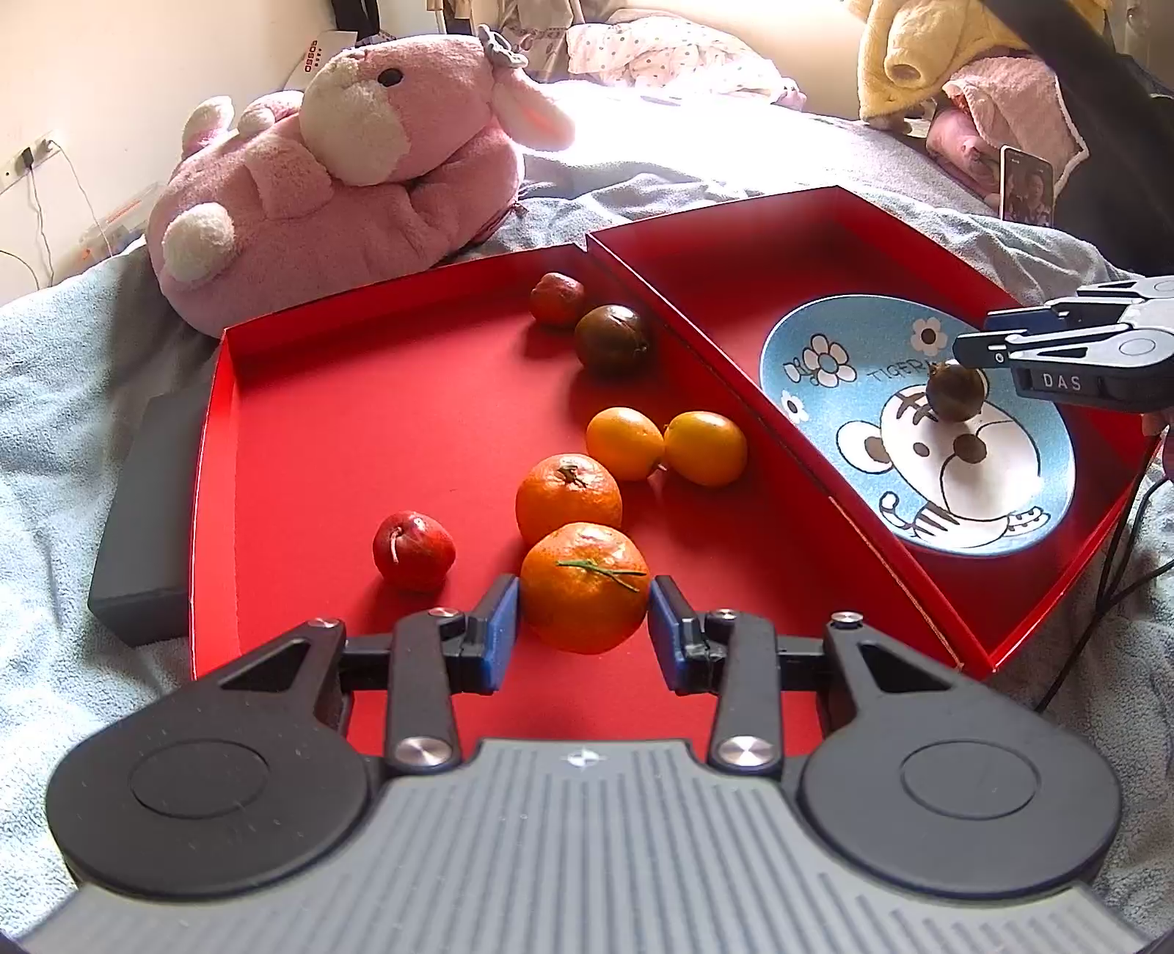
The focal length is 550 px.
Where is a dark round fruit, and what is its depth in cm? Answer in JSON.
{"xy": [613, 346], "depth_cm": 27.6}
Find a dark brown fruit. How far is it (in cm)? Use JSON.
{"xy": [955, 392], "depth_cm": 27.6}
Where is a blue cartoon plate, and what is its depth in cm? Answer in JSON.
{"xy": [984, 485], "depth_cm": 25.2}
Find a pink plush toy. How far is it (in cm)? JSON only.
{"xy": [356, 183], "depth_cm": 37.1}
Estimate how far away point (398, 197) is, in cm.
39.7
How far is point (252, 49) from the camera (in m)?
1.33
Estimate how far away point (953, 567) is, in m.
0.21
